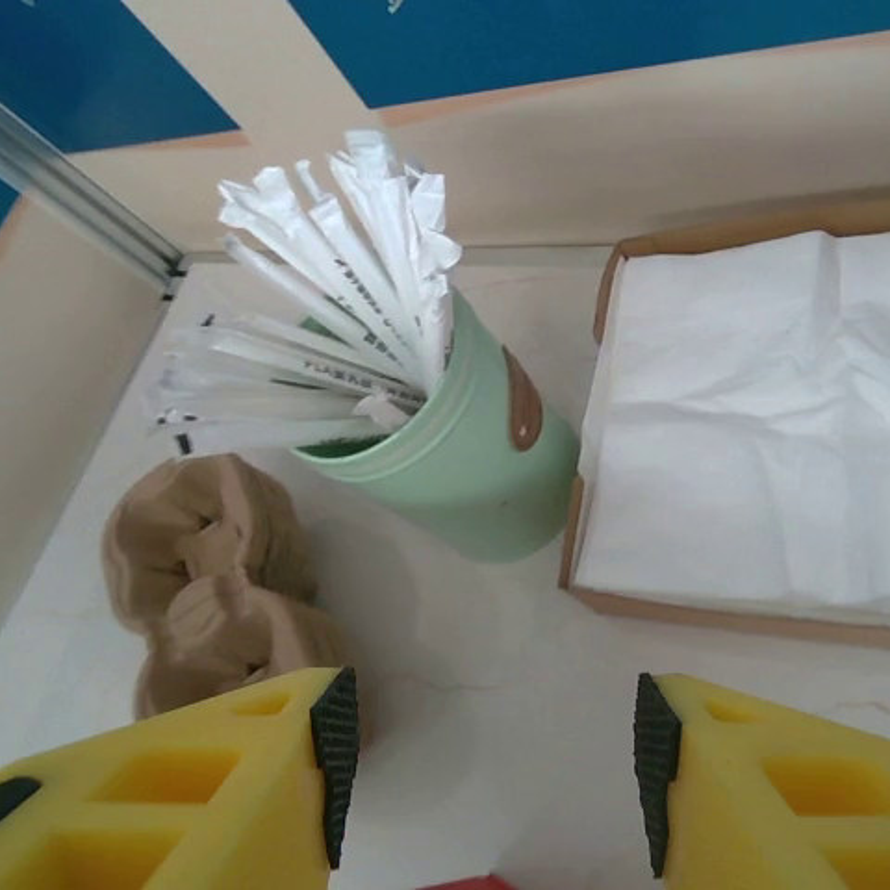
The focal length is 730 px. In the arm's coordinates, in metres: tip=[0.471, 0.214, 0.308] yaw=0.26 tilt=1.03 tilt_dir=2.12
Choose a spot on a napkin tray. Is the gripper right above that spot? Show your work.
Napkin tray: at (787, 622)
Going straight down, the gripper lands at: (769, 799)
Gap right in the image: about 0.023 m
Gap up in the image: about 0.068 m
Image right, in the arm's axes = (cos(yaw), sin(yaw)) = (cos(0.26), sin(0.26)) = (0.966, 0.257)
Image up, in the arm's axes = (-sin(yaw), cos(yaw)) = (-0.257, 0.966)
Move = gap right * image right + gap up * image up = 0.023 * (0.966, 0.257) + 0.068 * (-0.257, 0.966) = (0.005, 0.072) m
Target = tip + move = (0.471, 0.214) + (0.005, 0.072) = (0.476, 0.286) m
Distance to move = sqrt(0.005^2 + 0.072^2) = 0.072 m
Lined up (within 0.02 m)? 0.072 >= 0.02, so no
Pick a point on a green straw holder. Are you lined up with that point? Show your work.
Green straw holder: at (453, 464)
Going straight down, the gripper lands at: (769, 799)
Gap right in the image: about -0.103 m
Gap up in the image: about 0.136 m
Image right, in the arm's axes = (cos(yaw), sin(yaw)) = (cos(0.26), sin(0.26)) = (0.966, 0.257)
Image up, in the arm's axes = (-sin(yaw), cos(yaw)) = (-0.257, 0.966)
Move = gap right * image right + gap up * image up = -0.103 * (0.966, 0.257) + 0.136 * (-0.257, 0.966) = (-0.134, 0.105) m
Target = tip + move = (0.471, 0.214) + (-0.134, 0.105) = (0.337, 0.319) m
Distance to move = sqrt((-0.134)^2 + 0.105^2) = 0.170 m
Lined up (within 0.02 m)? 0.170 >= 0.02, so no
